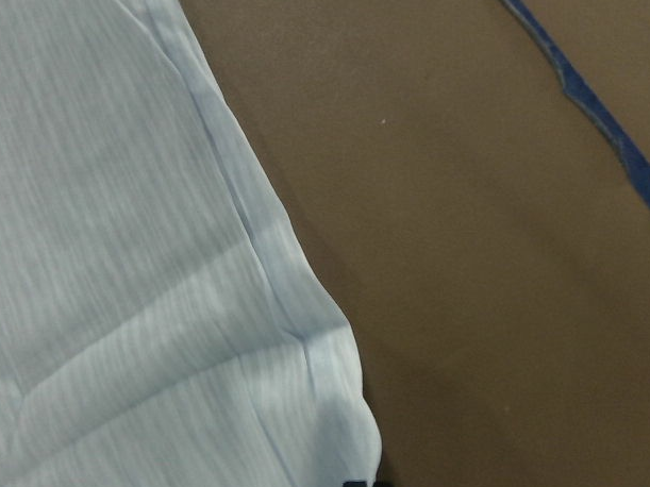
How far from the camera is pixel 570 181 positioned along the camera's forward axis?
0.18m

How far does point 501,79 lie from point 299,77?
0.262ft

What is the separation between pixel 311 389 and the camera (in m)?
0.17

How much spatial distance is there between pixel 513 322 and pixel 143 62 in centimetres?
18.2

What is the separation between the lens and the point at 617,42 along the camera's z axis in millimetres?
188

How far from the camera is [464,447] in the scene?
171mm

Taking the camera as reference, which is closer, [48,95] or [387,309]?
[387,309]

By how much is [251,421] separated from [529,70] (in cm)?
16.9

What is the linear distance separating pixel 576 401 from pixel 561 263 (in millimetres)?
48

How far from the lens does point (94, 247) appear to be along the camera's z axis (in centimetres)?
19.8

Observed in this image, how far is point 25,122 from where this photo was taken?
211mm

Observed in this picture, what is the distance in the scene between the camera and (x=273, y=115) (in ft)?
0.66

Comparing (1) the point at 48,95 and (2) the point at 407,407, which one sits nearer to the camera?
(2) the point at 407,407

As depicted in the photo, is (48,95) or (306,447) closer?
(306,447)

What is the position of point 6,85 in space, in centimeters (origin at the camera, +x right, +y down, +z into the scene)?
(-14.0, -6.9, 21.6)

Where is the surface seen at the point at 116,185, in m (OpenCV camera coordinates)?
(-0.085, -0.024, 0.202)

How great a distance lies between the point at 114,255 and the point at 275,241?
0.216ft

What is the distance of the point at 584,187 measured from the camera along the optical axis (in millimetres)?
181

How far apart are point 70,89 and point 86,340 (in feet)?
0.35

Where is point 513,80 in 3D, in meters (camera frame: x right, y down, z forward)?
(0.073, -0.063, 0.191)

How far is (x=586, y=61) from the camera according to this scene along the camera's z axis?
0.19 metres
